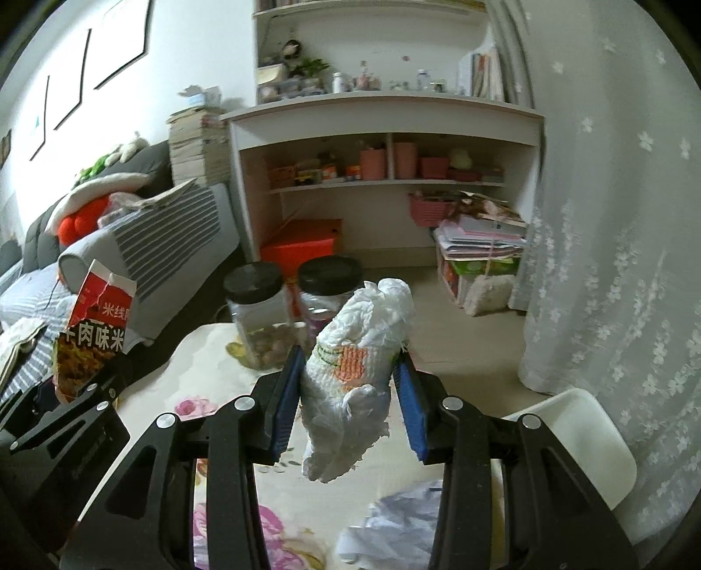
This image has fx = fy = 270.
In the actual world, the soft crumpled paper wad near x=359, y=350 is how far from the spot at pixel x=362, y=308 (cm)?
About 1.6 cm.

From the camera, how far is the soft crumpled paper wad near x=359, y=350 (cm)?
About 9.6 cm.

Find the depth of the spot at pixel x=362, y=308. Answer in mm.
About 100 mm.

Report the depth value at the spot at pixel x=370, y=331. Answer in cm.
About 9.8 cm.

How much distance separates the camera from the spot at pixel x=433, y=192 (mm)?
About 1097 mm.

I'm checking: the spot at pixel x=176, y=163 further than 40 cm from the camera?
Yes.

